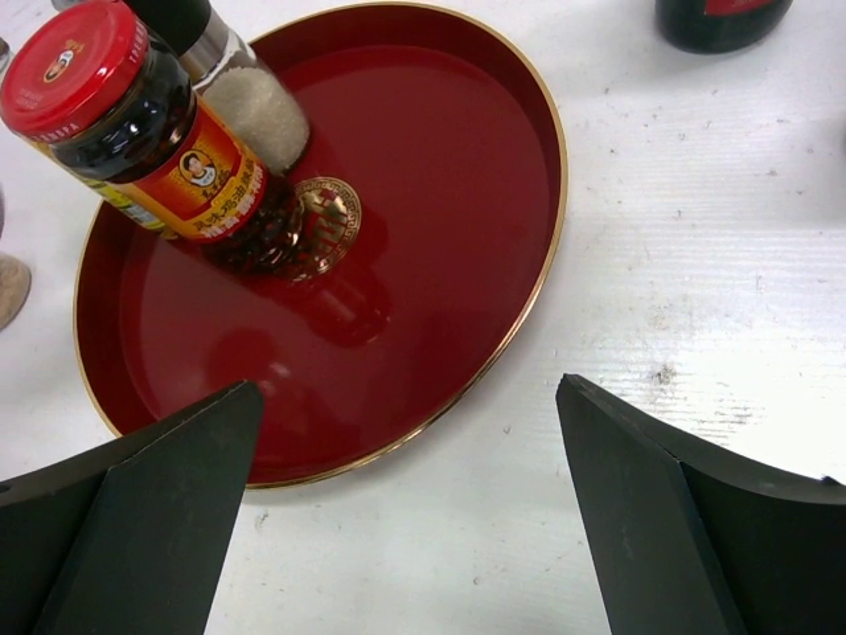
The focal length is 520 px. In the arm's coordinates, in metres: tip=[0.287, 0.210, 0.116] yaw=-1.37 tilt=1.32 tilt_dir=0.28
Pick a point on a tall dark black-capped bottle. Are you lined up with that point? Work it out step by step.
Tall dark black-capped bottle: pixel (694, 25)
Spot straight below the gripper: (486, 451)
Gap right in the image ≈ 0.127 m
Gap up in the image ≈ 0.196 m
Image right, in the arm's axes = (cos(yaw), sin(yaw)) = (cos(-1.37), sin(-1.37)) = (0.199, -0.980)
Image up, in the arm's axes = (-sin(yaw), cos(yaw)) = (0.980, 0.199)
Move = gap right · image right + gap up · image up = 0.127 · (0.199, -0.980) + 0.196 · (0.980, 0.199) = (0.217, -0.085) m
Target = tip + move = (0.287, 0.210) + (0.217, -0.085) = (0.504, 0.125) m
Length of the move = √(0.217² + (-0.085)²) = 0.233 m
Lined up (within 0.02 m)? 0.233 ≥ 0.02, so no
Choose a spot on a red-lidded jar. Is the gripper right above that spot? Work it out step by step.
Red-lidded jar: pixel (95, 89)
Spot straight below the gripper: (486, 451)
Gap right in the image ≈ -0.103 m
Gap up in the image ≈ 0.112 m
Image right, in the arm's axes = (cos(yaw), sin(yaw)) = (cos(-1.37), sin(-1.37)) = (0.199, -0.980)
Image up, in the arm's axes = (-sin(yaw), cos(yaw)) = (0.980, 0.199)
Move = gap right · image right + gap up · image up = -0.103 · (0.199, -0.980) + 0.112 · (0.980, 0.199) = (0.089, 0.123) m
Target = tip + move = (0.287, 0.210) + (0.089, 0.123) = (0.376, 0.333) m
Length of the move = √(0.089² + 0.123²) = 0.152 m
Lined up (within 0.02 m)? 0.152 ≥ 0.02, so no
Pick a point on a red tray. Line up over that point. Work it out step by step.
Red tray: pixel (432, 118)
Spot straight below the gripper: (486, 451)
Gap right in the image ≈ -0.016 m
Gap up in the image ≈ 0.194 m
Image right, in the arm's axes = (cos(yaw), sin(yaw)) = (cos(-1.37), sin(-1.37)) = (0.199, -0.980)
Image up, in the arm's axes = (-sin(yaw), cos(yaw)) = (0.980, 0.199)
Move = gap right · image right + gap up · image up = -0.016 · (0.199, -0.980) + 0.194 · (0.980, 0.199) = (0.187, 0.054) m
Target = tip + move = (0.287, 0.210) + (0.187, 0.054) = (0.474, 0.264) m
Length of the move = √(0.187² + 0.054²) = 0.195 m
Lined up to begin with (within 0.02 m)? 0.195 ≥ 0.02, so no
